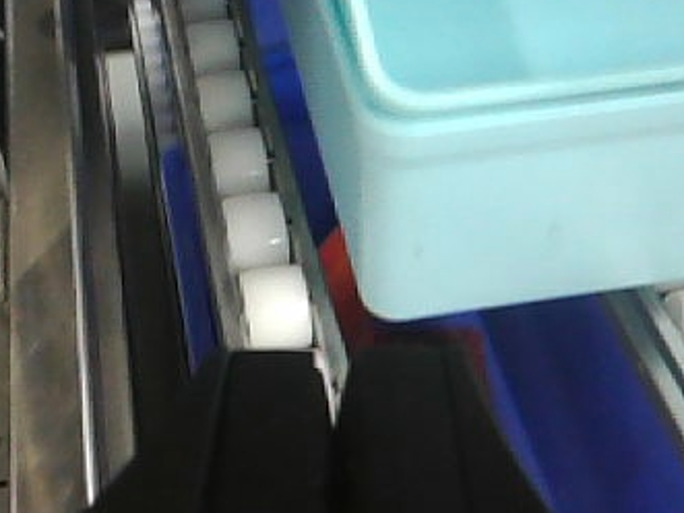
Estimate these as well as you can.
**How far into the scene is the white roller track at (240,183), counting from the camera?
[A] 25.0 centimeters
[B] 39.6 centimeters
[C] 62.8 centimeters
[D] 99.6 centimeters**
B

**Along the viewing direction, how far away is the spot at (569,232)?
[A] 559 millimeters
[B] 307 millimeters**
B

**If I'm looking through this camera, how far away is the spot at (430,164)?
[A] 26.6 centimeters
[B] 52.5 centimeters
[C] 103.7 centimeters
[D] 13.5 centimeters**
A

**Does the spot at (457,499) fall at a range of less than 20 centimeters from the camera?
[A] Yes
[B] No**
A

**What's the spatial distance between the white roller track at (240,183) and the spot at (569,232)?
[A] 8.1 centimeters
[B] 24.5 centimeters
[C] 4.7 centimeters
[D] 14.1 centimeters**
D

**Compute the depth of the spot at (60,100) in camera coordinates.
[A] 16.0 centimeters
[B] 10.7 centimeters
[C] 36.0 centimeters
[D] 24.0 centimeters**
C

